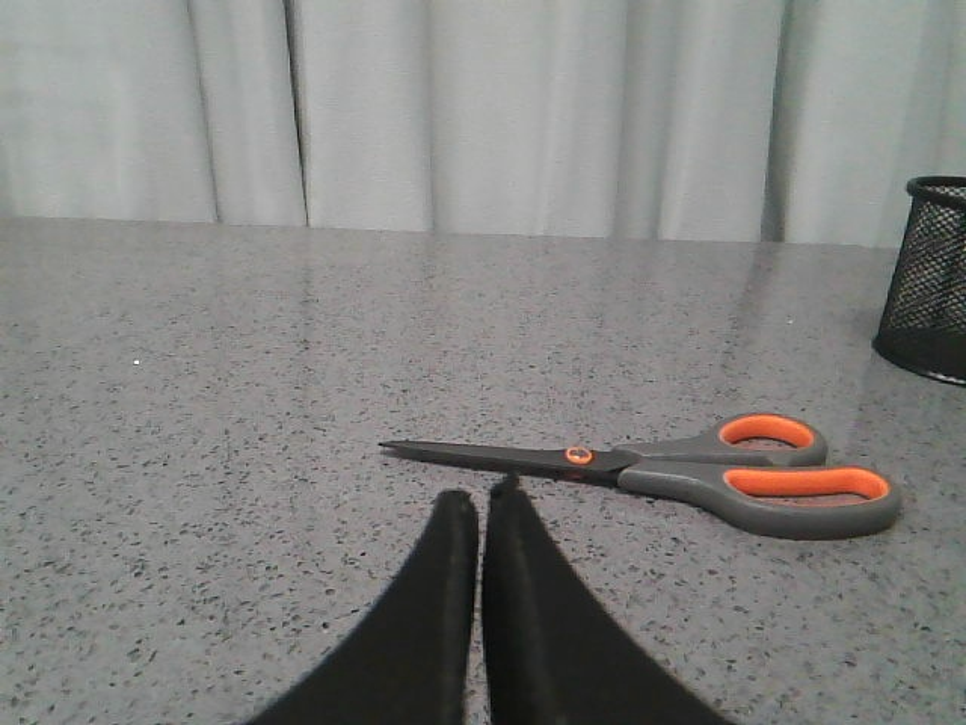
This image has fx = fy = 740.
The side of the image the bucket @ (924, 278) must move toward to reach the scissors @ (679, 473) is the left.
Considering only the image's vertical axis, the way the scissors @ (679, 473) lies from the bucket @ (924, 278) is down.
